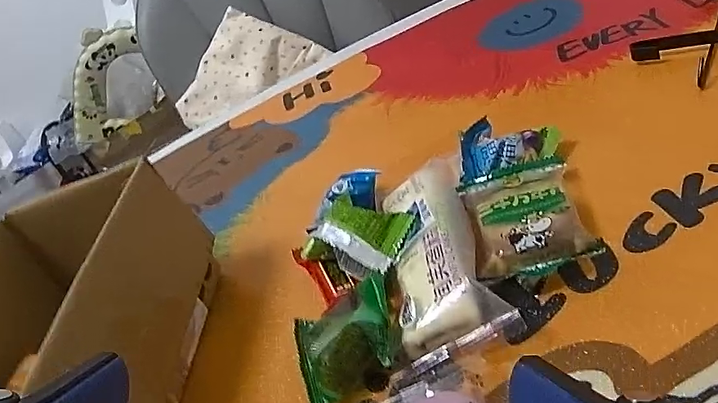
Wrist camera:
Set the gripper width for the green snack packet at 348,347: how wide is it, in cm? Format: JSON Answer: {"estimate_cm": 5.1}
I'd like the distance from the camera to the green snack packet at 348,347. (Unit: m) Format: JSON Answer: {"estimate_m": 0.277}
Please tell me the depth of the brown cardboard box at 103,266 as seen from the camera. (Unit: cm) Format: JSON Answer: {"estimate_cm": 30.7}
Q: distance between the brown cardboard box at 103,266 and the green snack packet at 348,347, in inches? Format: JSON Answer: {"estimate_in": 5.3}
